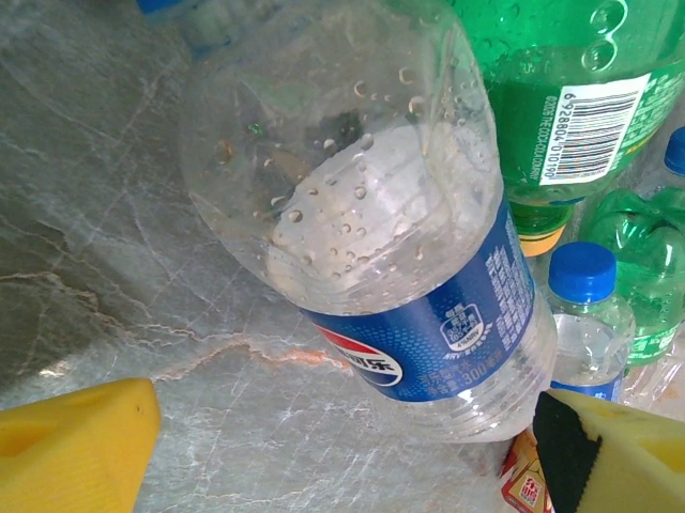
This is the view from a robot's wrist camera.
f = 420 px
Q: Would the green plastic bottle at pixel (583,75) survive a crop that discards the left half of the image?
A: yes
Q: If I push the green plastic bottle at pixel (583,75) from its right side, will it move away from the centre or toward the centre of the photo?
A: toward the centre
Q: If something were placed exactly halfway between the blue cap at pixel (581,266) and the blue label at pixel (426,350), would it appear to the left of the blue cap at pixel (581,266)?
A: yes
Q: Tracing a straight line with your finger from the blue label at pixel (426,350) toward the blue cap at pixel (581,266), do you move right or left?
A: right
